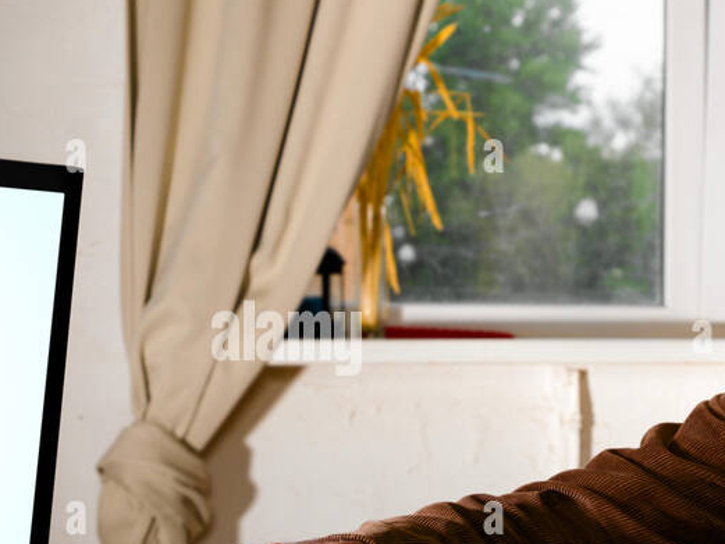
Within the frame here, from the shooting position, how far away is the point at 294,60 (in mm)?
2635

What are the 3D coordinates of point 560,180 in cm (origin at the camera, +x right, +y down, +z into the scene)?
(36, -17, 293)

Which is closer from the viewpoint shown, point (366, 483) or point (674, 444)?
point (674, 444)

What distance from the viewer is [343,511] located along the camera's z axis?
2651 millimetres

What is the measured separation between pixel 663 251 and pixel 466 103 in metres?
0.45

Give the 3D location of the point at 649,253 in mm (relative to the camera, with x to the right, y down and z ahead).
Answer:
(524, -31, 2934)

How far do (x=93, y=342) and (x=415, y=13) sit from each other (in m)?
0.76

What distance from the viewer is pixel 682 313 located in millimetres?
2894

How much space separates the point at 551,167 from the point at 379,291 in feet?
1.30

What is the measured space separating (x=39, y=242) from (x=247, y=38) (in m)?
1.16

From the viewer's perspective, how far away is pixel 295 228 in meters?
2.60

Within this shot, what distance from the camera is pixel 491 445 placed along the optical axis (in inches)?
105

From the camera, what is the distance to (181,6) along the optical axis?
2642mm

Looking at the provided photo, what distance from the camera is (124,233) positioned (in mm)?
2594

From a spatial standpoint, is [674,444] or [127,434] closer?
[674,444]

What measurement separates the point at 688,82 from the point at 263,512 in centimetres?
108

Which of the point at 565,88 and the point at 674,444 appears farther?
the point at 565,88

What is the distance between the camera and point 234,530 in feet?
8.67

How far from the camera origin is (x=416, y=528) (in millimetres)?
1490

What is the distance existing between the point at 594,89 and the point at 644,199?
220 mm

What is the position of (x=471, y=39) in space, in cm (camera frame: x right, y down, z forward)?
(19, -42, 291)
